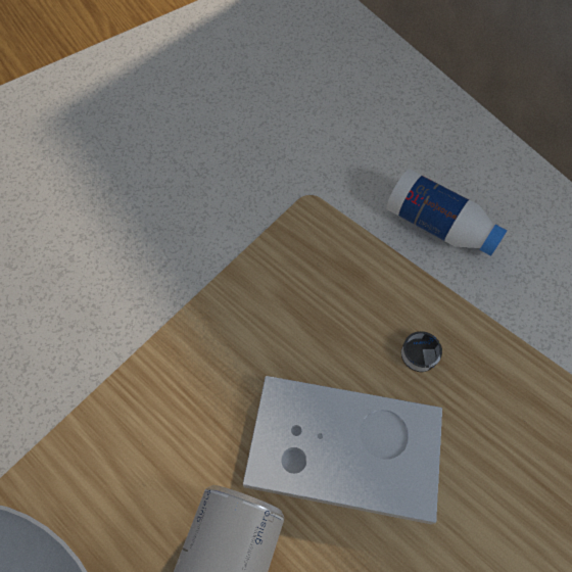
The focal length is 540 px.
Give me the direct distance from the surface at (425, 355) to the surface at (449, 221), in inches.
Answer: 5.4
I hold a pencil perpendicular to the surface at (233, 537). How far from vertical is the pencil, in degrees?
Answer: 6
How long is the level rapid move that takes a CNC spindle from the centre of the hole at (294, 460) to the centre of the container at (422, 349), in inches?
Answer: 6.2
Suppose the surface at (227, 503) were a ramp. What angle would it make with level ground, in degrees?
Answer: 17
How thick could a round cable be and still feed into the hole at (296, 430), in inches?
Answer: 0.4
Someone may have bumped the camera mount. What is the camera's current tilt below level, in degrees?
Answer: 63
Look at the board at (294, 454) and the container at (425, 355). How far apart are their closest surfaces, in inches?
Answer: 1.4
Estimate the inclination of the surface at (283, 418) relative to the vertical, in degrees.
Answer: 90
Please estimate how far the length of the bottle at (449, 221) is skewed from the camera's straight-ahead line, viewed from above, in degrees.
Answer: 56
